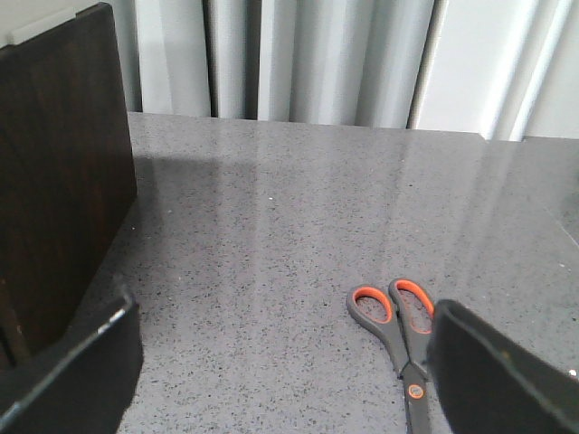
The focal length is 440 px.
Input: Am I right that the surface at column 109, row 298 is closer to the camera than the surface at column 411, row 144, or not?
Output: yes
Input: Relative to the camera, is the surface at column 280, row 366 farther off than the surface at column 265, row 134?
Output: no
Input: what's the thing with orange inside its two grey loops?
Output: it's a pair of scissors.
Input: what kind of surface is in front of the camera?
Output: a grey speckled tabletop
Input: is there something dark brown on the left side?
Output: yes, there's a dark brown boxy thing on the left.
Input: Which is the far one, the surface at column 520, row 131 or the surface at column 109, row 405?
Output: surface at column 520, row 131
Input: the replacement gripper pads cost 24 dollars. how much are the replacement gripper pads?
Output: they cost 24 dollars.
Input: quick check: the surface at column 342, row 21 or the scissors at column 405, row 341 closer to cam?
Output: scissors at column 405, row 341
